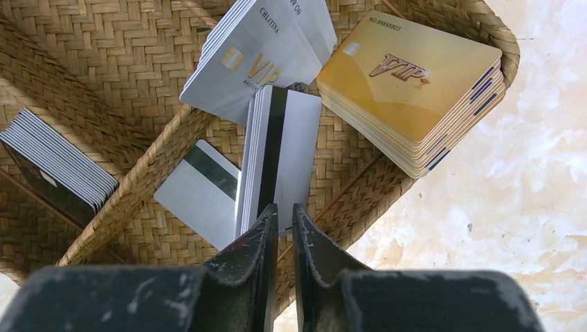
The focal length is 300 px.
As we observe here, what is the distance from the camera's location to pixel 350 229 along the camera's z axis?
15.6 cm

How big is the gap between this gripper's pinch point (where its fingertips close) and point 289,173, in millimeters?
33

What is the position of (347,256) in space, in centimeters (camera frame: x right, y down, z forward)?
(1.5, 2.5, 8.5)

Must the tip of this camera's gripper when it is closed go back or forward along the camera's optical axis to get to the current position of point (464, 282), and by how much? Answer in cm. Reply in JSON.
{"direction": "back", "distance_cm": 11.7}

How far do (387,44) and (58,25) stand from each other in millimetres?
202

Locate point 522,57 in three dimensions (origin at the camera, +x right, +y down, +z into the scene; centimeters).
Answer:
(14.8, -7.1, 19.1)

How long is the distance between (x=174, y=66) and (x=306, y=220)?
0.139 meters

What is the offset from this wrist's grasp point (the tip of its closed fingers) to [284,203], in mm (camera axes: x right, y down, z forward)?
(-2, 1, 31)

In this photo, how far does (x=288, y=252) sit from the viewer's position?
0.207m

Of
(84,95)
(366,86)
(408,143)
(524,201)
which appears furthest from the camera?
(524,201)

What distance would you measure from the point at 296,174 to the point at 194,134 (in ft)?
0.212

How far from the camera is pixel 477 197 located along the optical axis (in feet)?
0.684

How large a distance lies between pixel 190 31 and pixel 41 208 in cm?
15.8

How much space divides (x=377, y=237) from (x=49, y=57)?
24.8 cm

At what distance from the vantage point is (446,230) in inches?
8.38

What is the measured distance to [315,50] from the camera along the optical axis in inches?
6.55

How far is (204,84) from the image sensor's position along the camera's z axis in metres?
0.122

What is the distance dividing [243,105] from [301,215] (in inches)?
2.63

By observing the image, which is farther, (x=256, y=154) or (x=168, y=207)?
(x=168, y=207)

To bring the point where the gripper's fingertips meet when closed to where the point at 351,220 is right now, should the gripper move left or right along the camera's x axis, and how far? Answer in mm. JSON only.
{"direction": "right", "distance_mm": 36}

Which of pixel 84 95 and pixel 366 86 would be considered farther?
pixel 84 95

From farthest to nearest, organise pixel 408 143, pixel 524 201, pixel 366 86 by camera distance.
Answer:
pixel 524 201 > pixel 366 86 > pixel 408 143

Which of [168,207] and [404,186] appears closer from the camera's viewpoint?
[404,186]

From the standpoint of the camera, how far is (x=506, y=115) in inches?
7.80

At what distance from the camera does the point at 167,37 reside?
0.616ft

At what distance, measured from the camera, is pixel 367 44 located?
0.172 m

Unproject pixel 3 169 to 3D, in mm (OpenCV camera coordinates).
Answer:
(-198, 1, 201)
